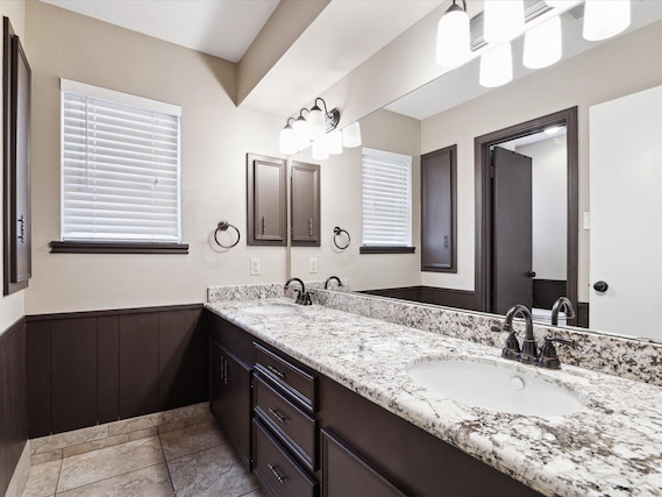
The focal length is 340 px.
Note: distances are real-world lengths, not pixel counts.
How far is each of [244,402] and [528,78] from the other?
1.83 m

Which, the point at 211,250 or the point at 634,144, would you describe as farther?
the point at 211,250

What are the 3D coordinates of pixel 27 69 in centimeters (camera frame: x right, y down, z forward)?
(-161, -95, 180)

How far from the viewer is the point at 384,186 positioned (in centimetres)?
181

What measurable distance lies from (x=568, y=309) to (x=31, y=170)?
260 centimetres

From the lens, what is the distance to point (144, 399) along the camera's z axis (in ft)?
7.23

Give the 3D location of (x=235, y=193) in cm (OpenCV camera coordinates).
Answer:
(-70, -40, 252)

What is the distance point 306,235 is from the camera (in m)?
2.49

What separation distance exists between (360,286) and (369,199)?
0.50m

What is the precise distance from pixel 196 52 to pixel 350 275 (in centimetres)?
190

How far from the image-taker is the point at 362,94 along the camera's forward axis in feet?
6.57

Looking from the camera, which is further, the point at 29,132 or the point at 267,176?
the point at 267,176

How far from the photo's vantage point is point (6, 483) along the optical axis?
1.46m

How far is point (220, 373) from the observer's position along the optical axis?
2130 mm

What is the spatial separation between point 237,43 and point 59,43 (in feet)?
3.37

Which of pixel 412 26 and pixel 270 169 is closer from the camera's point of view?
pixel 412 26

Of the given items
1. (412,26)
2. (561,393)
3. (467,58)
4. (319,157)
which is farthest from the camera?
(319,157)

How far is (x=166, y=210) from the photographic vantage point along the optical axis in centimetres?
229

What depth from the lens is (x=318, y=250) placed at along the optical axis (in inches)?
93.5

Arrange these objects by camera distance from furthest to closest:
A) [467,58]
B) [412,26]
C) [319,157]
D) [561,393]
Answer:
[319,157] > [412,26] > [467,58] > [561,393]

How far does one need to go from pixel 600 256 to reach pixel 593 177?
0.23m

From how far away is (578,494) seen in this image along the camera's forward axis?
49 centimetres

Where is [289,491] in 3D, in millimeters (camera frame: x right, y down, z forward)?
(-161, 927, 1311)
